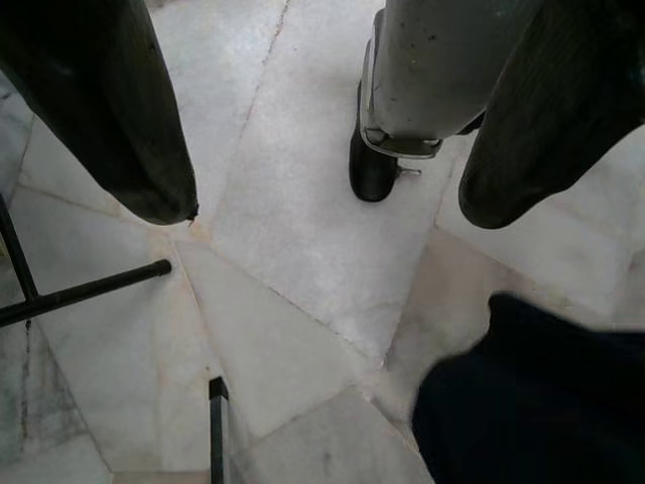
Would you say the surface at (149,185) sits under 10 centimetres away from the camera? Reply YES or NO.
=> YES
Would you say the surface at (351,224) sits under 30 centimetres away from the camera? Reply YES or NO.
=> NO
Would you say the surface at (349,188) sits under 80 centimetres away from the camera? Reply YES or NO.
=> YES
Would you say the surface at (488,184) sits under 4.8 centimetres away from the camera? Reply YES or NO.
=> NO
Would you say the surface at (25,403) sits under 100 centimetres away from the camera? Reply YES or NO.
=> YES
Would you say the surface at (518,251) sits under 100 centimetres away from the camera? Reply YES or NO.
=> YES
